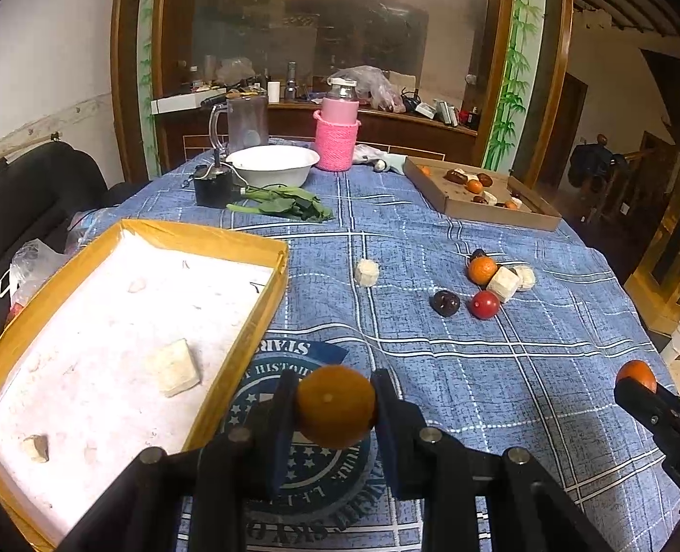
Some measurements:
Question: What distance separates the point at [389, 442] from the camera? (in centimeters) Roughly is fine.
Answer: 7 centimeters

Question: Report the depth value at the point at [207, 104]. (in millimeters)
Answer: 834 millimeters

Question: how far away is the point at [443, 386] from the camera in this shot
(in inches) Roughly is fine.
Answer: 8 inches

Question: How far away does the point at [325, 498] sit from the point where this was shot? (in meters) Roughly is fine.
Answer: 0.14 meters

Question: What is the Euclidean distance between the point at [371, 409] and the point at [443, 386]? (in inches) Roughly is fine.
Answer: 6 inches

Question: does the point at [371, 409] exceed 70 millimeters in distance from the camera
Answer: yes

